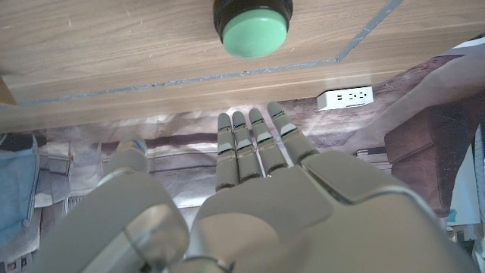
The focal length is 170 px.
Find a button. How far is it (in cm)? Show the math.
Position in the image: (254, 30)
Opposite edges: (215, 29), (288, 29)
Size in pixels = 288 − 215 = 73 px
Actual size ≈ 7.4 cm
Depth = focal length × actual size / size in pixels = 170 × 7.4 / 73 = 17.2 cm
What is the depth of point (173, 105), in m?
0.511
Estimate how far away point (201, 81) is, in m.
0.357
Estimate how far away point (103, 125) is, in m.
0.648
